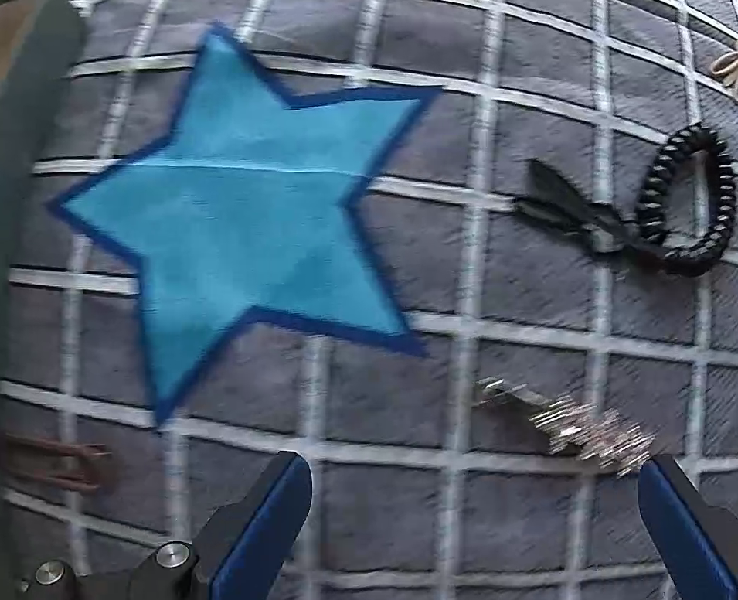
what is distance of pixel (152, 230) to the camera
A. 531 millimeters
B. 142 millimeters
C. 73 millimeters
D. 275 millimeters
B

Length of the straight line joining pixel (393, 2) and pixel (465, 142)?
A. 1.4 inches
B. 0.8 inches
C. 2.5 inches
C

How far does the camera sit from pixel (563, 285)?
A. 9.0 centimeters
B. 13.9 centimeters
B

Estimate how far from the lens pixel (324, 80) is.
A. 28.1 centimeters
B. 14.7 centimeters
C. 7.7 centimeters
B

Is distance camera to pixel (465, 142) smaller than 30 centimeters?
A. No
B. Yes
B

